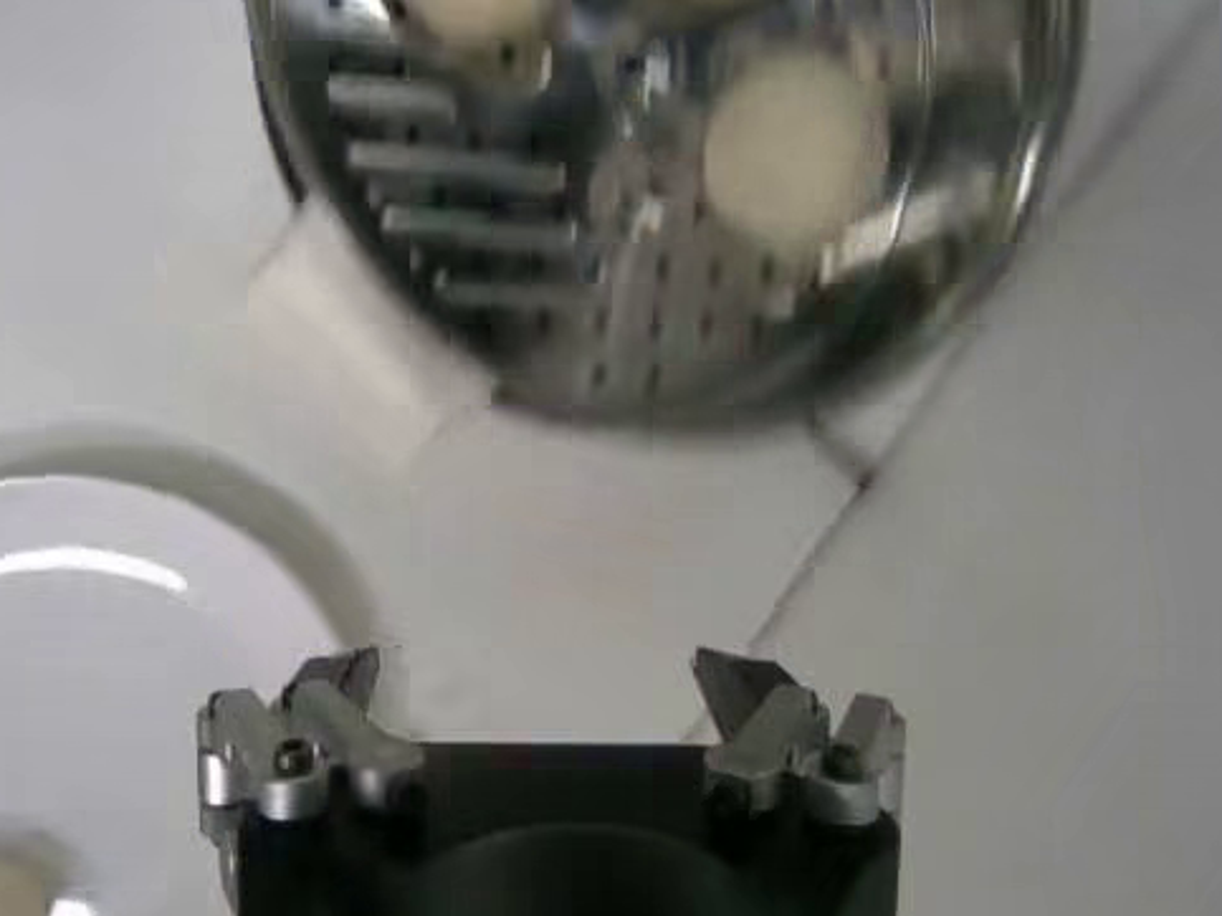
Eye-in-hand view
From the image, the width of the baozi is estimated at 7.2 centimeters.
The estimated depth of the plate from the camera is 43.4 centimeters.
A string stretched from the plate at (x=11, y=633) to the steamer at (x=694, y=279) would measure 38.9 centimeters.
